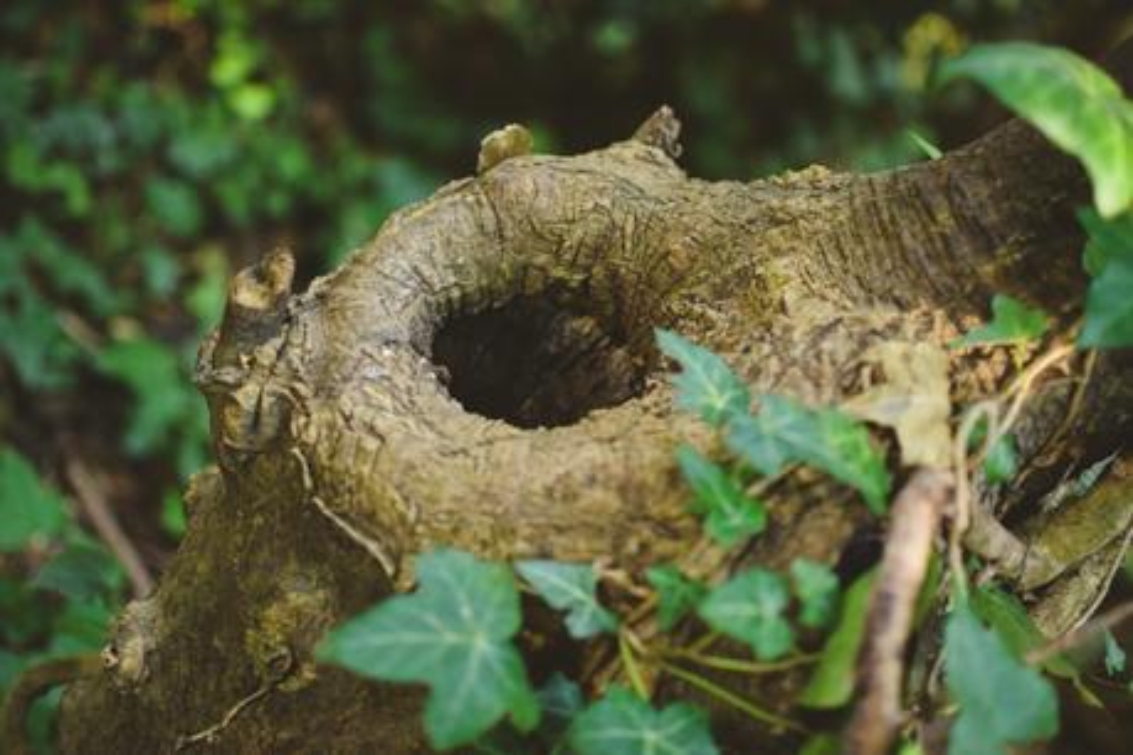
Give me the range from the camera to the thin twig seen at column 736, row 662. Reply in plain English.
Looks like 22.4 in.
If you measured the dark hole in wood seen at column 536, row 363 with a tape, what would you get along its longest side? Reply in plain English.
Looks like 3.0 in.
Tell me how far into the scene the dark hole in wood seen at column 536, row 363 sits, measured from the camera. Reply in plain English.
It's about 28.9 in away.
